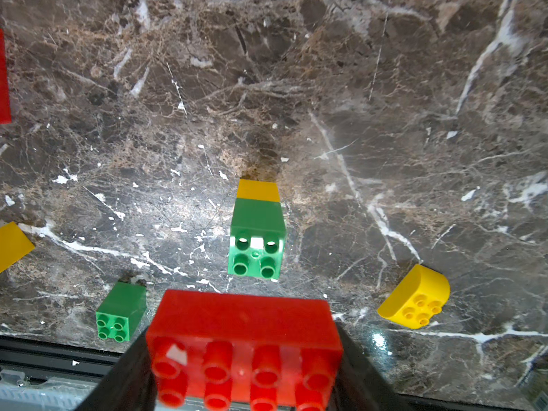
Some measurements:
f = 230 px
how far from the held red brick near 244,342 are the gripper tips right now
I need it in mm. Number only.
24
